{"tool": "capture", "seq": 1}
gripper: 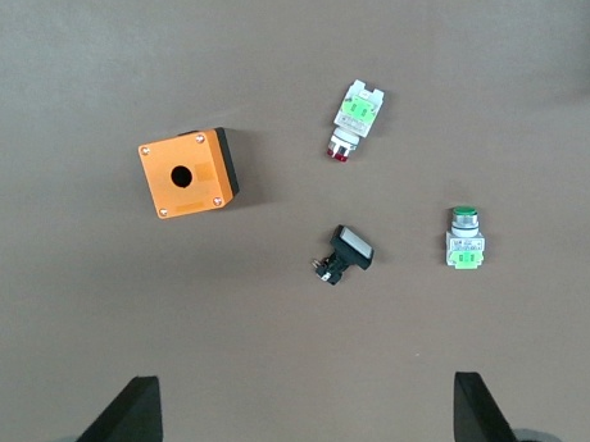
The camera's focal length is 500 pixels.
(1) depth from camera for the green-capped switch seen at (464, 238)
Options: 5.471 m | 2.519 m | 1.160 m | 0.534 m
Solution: 0.534 m
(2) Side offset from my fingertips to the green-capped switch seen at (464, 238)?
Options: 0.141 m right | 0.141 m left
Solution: 0.141 m right
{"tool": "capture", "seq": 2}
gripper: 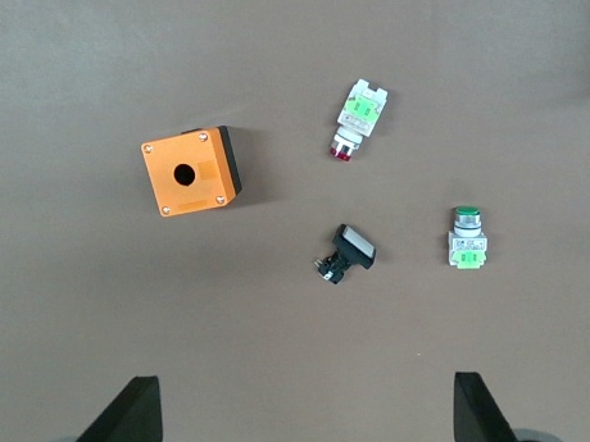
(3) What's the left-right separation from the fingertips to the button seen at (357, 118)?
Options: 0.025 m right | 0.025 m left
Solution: 0.025 m right
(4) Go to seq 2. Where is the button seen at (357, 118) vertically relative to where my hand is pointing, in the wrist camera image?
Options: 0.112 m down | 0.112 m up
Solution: 0.112 m up
